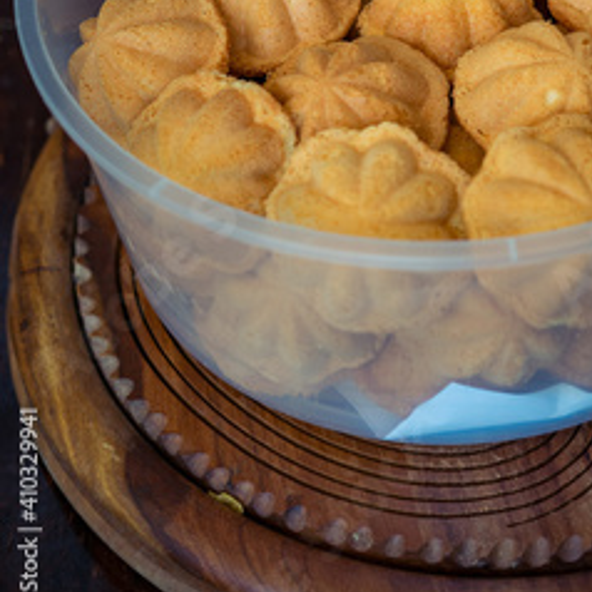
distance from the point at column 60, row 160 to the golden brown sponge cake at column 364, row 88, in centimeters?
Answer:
approximately 12.1 cm
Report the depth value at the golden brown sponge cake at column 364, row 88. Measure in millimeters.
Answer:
approximately 441 mm
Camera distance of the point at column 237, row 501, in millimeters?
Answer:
approximately 442 mm
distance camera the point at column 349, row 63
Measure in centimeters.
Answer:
approximately 44.6 cm
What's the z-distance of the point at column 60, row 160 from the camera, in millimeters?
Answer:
approximately 521 mm
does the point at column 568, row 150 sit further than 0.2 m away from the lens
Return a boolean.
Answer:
true
